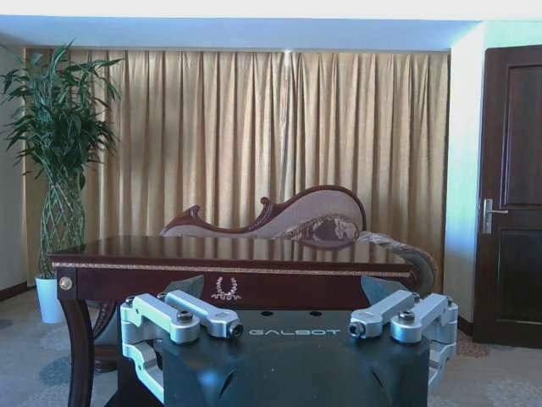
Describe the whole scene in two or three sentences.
A dark, glossy wooden table stands in a carpeted room, with an ornate carved-wood upholstered sofa behind it and long beige curtains along the back wall. A tall leafy plant in a white pot is on the left, and a dark wooden door is on the right. In the foreground is a black robot part marked "GALBOT" with silver jointed linkages on both sides.
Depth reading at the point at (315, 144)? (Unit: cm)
321cm
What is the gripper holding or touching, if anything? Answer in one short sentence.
The gripper doesn't appear to be holding or touching anything.
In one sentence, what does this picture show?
The picture shows a robot gripper facing a dark polished wooden table in a curtained room with an ornate sofa, a tall potted plant and a dark door.
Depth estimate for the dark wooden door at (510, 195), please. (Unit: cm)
223cm
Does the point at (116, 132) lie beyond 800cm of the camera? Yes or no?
no
